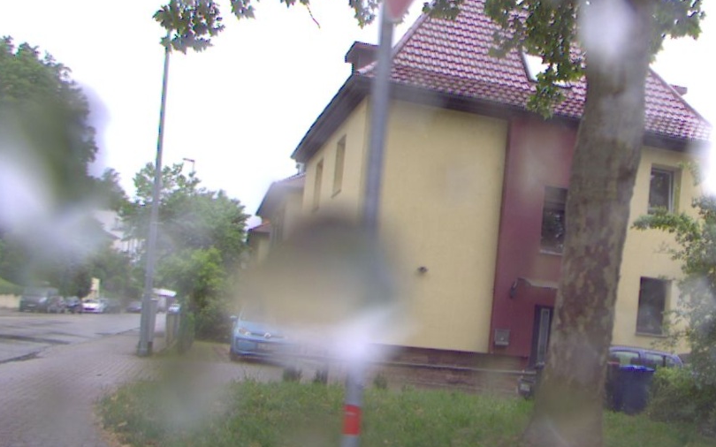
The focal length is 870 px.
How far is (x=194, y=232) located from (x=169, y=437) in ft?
98.1

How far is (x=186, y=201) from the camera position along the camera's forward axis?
38779 mm

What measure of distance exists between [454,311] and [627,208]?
14534mm

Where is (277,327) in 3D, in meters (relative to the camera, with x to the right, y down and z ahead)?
(-1.97, 2.50, 22.02)

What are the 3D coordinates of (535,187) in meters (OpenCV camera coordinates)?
(4.51, -0.87, 22.01)

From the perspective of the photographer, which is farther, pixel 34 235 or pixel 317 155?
pixel 34 235

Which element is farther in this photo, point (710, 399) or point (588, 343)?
point (710, 399)

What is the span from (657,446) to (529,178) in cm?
1310

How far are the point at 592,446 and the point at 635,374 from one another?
8525mm

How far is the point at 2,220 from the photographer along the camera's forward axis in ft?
275

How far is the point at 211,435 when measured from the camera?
8.11 meters

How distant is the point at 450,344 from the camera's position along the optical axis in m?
21.5

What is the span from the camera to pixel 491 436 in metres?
8.19

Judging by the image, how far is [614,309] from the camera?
733 cm

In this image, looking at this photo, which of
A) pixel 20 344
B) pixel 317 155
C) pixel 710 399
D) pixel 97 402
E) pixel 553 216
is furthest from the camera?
pixel 317 155

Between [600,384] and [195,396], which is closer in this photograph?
[600,384]

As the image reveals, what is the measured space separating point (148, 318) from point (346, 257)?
5000 millimetres

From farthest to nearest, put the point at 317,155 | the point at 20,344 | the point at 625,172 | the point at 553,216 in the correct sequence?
the point at 317,155, the point at 553,216, the point at 20,344, the point at 625,172

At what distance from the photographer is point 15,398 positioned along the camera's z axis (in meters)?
10.6

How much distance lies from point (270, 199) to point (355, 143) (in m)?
18.8

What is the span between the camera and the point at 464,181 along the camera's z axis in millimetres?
21991

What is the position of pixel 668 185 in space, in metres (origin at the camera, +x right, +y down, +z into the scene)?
(8.67, -1.04, 23.81)

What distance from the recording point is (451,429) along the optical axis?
8.72 m
